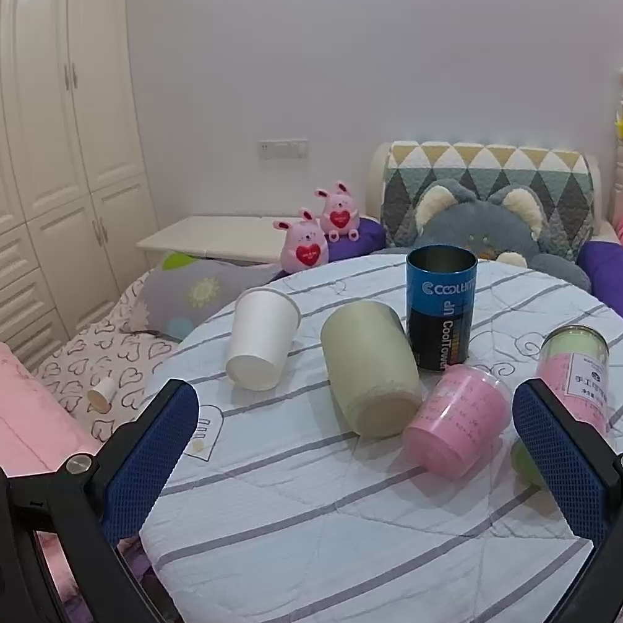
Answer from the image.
If we want the pink cup at (457,425) and the white cup at (262,338) less likely to touch, which way should the pink cup at (457,425) be nudged sideways in the picture, left or right? Format: JSON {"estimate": "right"}
Does the pink cup at (457,425) miss out on being the less distant of it and the white cup at (262,338) from the lens? Format: JSON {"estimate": "no"}
If the arm was aimed at the white cup at (262,338) but stopped at the green cup at (370,366), on which side of its target did it miss, right or left? Format: JSON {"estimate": "right"}
For the pink cup at (457,425) to come late in a sideways sweep across the picture, which side should the sweep start on, left or right? Format: JSON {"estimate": "left"}
